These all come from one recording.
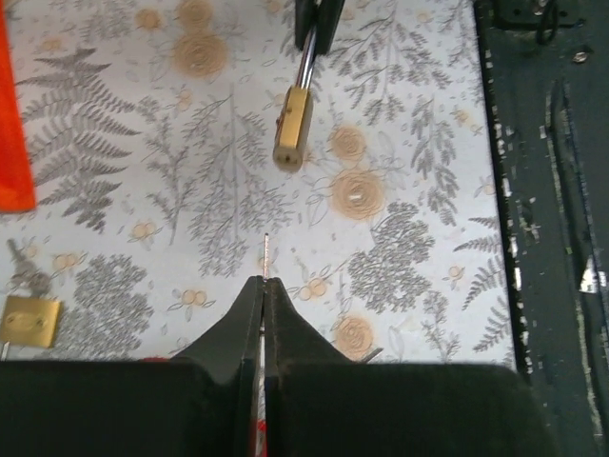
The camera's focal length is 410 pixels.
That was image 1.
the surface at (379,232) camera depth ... 12.2 inches
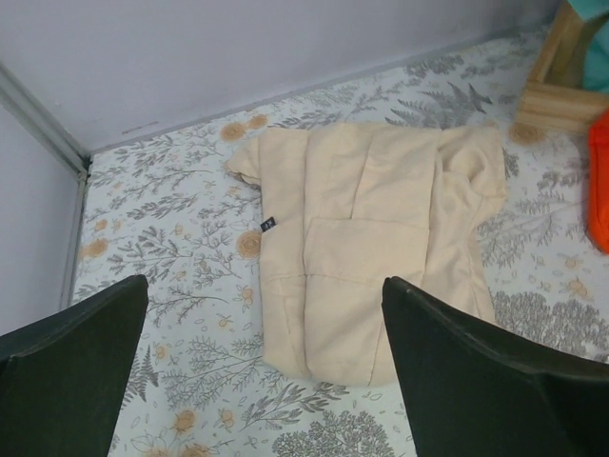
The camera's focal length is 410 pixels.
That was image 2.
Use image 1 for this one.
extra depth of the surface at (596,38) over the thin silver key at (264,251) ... 2.8 inches
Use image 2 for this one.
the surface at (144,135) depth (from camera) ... 25.4 inches
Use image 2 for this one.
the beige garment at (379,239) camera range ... 16.2 inches
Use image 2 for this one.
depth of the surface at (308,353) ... 14.7 inches
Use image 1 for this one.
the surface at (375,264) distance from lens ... 12.0 inches
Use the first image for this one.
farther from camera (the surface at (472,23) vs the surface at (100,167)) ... the surface at (472,23)
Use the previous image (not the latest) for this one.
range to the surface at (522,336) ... 11.9 inches
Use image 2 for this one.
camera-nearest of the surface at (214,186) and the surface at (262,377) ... the surface at (262,377)
